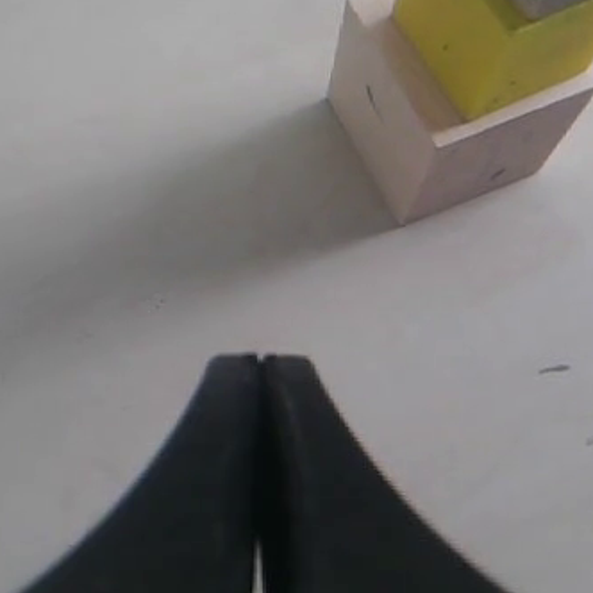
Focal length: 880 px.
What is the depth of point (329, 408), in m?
0.098
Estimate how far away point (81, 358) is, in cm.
38.2
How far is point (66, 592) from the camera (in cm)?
6.5
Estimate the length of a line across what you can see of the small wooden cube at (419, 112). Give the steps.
True size ~ 10.8 cm
Opposite edges: (332, 73), (539, 167)
Apparent size = sqrt((539 - 332)**2 + (167 - 73)**2) = 227 px
